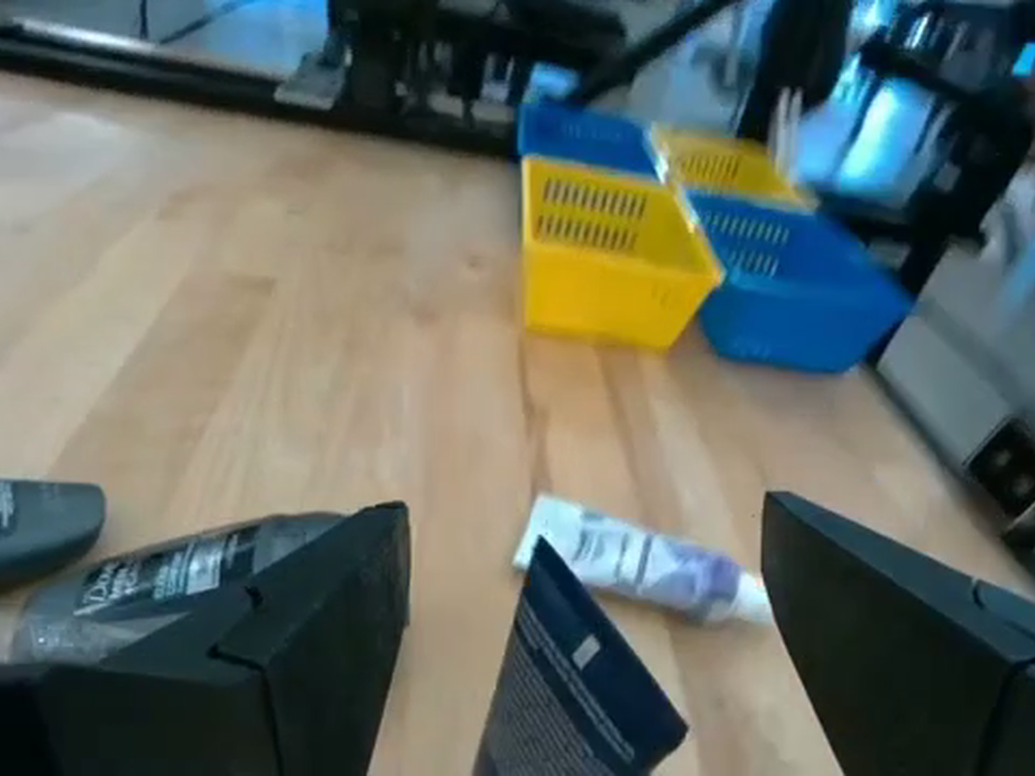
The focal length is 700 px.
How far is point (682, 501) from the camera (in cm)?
31.7
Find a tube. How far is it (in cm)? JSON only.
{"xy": [630, 561], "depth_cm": 25.8}
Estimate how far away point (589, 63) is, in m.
0.946
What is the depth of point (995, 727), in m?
0.060
